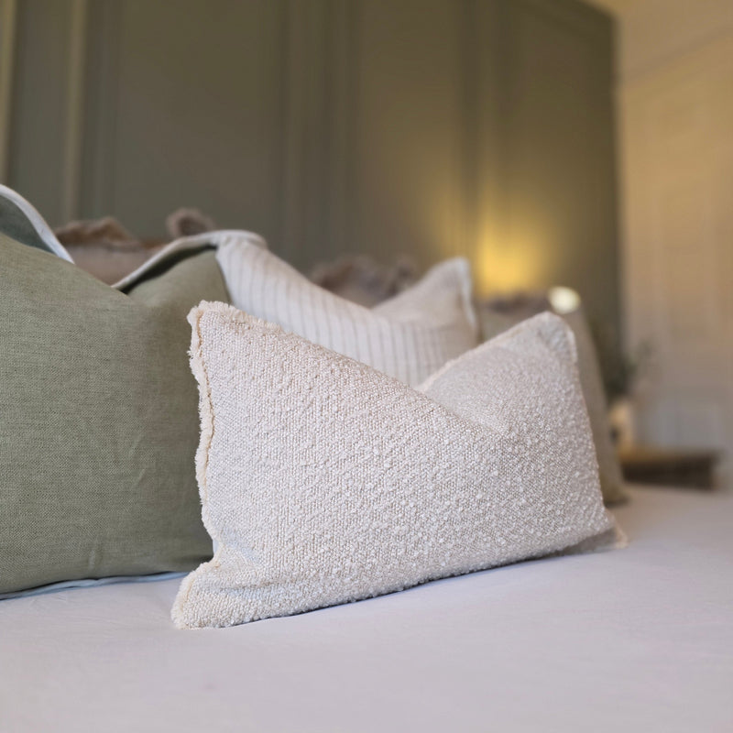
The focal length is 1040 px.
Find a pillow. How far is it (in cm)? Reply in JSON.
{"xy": [377, 468], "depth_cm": 113.2}
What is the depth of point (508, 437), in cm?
116.9
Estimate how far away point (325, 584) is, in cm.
113.0
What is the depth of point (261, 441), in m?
1.13
